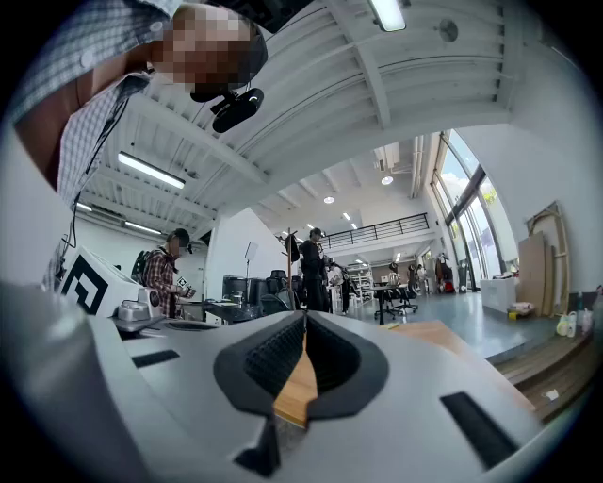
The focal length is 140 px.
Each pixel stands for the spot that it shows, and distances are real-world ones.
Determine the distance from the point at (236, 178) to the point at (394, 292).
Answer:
388 centimeters
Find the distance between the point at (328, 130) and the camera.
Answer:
155 centimeters
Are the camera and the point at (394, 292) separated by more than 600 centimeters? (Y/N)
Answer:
N
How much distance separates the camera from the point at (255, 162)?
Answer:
203 centimeters
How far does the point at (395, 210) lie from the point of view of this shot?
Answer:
575 centimeters
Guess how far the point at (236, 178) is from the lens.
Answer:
227 centimeters
